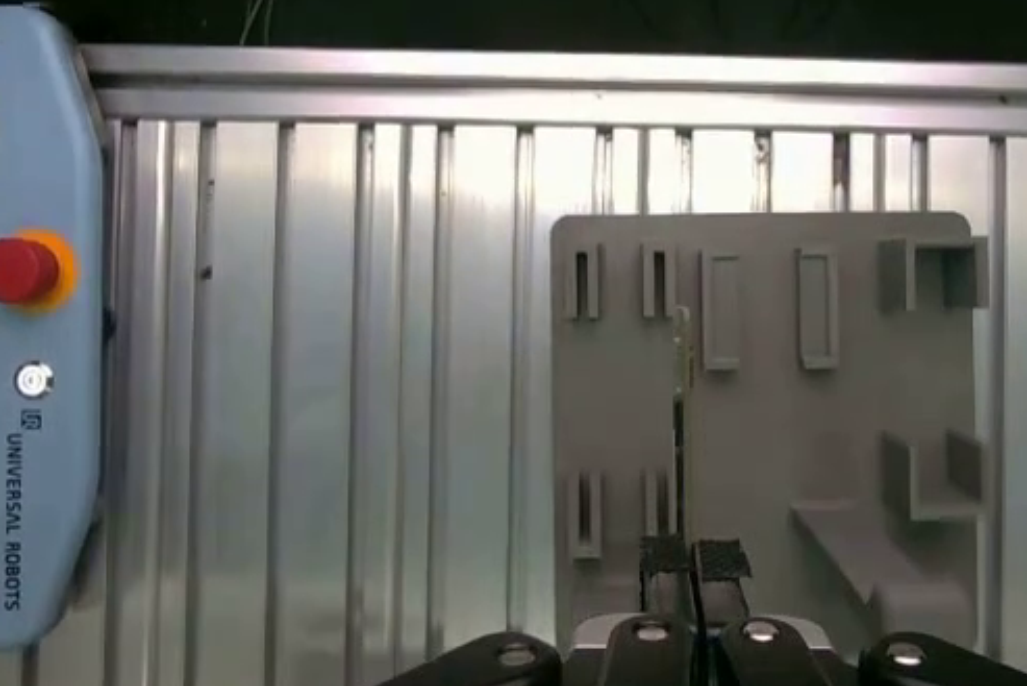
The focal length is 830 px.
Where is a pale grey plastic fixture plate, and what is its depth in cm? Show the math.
Position in the image: (836, 453)
Edge pixels: (555, 434), (972, 430)
Size in the image = sqrt((972 - 555)^2 + (434 - 430)^2) = 417 px
Physical size ≈ 20.4 cm
Depth = focal length * physical size / size in the image = 830 * 20.4 / 417 = 40.6 cm
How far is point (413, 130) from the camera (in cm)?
41.3
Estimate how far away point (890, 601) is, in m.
0.267
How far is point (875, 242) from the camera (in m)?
0.406
